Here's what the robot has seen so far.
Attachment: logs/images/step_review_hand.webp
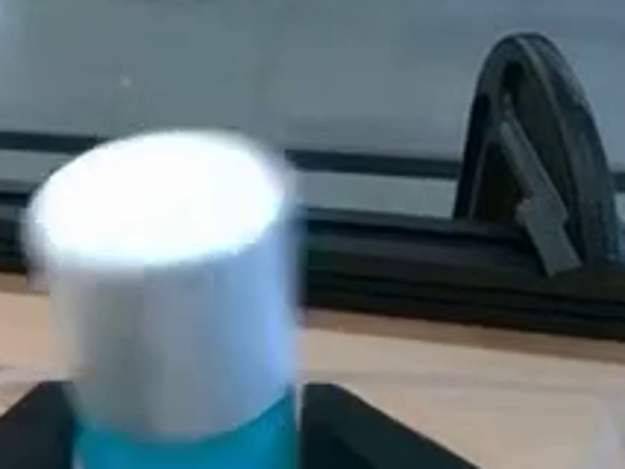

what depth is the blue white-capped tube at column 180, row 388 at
3.5 inches

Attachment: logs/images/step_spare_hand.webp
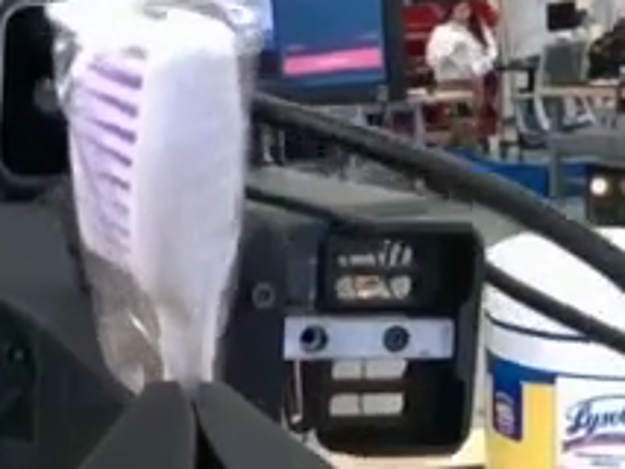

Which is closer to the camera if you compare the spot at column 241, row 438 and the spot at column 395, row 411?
The spot at column 241, row 438

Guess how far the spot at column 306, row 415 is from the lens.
9.3 inches

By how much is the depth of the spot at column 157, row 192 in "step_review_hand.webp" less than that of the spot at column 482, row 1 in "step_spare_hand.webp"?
216.9 inches

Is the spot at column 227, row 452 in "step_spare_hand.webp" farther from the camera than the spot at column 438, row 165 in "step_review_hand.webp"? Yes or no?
No

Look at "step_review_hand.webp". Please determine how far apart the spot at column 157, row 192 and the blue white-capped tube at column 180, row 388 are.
0.7 inches

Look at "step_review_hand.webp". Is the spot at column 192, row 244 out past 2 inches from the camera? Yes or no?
Yes

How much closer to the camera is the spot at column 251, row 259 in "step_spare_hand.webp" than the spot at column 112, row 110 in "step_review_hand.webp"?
73.9 inches

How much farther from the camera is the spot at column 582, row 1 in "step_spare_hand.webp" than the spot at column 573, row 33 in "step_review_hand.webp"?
137.0 inches

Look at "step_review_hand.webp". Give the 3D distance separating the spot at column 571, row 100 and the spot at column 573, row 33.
89.1 inches

